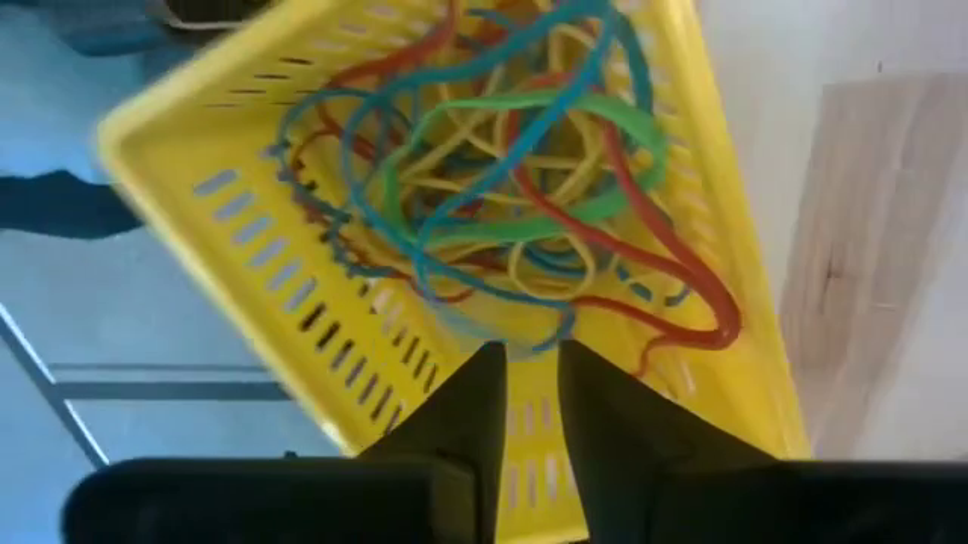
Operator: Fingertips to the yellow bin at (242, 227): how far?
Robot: 80 mm.
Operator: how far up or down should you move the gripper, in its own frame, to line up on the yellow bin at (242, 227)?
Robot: Up: 23 mm.
